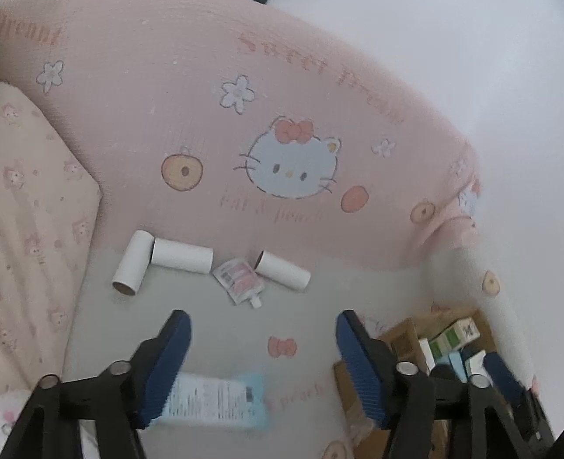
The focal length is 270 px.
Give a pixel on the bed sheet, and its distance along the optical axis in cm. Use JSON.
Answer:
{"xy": [228, 330], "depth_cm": 40.9}

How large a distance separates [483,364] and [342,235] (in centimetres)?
43.1

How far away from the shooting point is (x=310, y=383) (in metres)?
0.409

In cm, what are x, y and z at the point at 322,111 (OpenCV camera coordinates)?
(7.0, -20.0, 42.7)

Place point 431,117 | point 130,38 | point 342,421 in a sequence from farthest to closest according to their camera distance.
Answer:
point 431,117
point 342,421
point 130,38

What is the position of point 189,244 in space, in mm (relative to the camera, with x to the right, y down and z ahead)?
(-154, 24, 428)

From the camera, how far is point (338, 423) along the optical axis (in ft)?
1.225

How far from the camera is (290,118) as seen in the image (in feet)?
1.377

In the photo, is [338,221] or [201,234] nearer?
[201,234]

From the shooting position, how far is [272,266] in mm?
489

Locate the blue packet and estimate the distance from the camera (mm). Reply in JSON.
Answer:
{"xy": [216, 400], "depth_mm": 294}

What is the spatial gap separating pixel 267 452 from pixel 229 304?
0.256 m

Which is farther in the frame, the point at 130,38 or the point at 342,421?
the point at 342,421

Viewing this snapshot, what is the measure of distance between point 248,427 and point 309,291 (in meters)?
0.295

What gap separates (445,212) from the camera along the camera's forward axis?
0.591 metres

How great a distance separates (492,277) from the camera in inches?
18.47

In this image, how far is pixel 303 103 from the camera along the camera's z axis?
40.9 cm

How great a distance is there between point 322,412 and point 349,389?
0.061m

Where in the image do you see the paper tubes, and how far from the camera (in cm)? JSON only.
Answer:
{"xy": [181, 255], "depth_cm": 41.1}

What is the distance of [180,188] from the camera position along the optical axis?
0.421m
